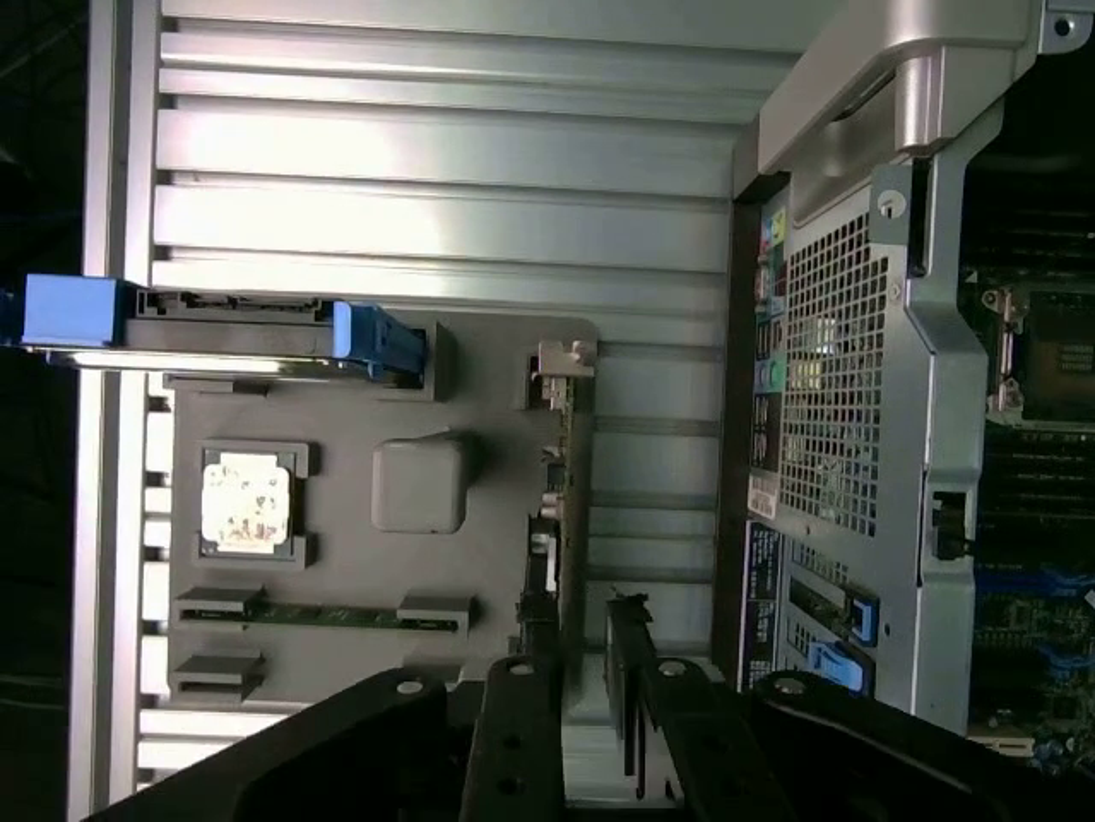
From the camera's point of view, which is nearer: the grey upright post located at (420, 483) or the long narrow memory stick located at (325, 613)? The grey upright post
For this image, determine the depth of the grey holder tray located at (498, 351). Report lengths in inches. Around 13.9 inches
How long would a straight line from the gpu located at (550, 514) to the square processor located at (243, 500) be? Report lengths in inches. Around 6.3 inches
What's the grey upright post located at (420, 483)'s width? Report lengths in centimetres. Around 3.0 centimetres
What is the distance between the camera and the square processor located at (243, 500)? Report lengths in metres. Around 0.336 metres
